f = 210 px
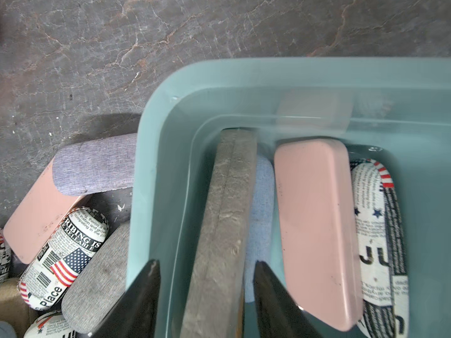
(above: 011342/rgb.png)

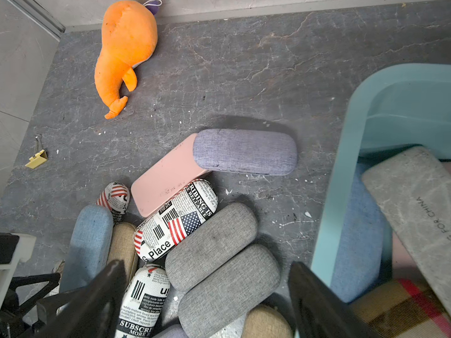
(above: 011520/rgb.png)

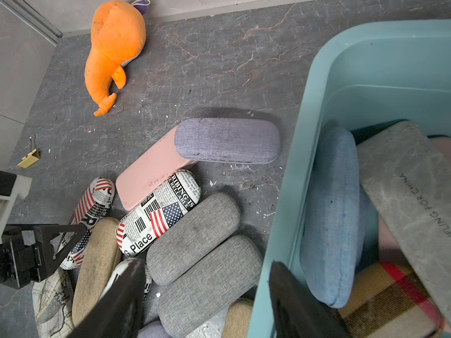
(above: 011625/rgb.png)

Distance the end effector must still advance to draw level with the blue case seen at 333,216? 8.0 cm.
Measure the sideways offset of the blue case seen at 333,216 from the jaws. Right by 10.9 cm.
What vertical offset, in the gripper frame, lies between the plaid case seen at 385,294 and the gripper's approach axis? Down by 10.2 cm.
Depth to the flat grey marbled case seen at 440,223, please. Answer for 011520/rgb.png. 19.5 cm.
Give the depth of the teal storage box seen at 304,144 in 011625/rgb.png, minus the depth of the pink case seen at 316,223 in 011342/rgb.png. -5.0 cm.
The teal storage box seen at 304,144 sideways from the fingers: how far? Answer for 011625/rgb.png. Right by 6.5 cm.
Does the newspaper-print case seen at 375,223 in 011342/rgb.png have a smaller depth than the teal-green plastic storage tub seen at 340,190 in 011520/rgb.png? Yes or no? No.
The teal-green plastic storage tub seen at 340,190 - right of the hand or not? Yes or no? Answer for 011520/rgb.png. Yes.
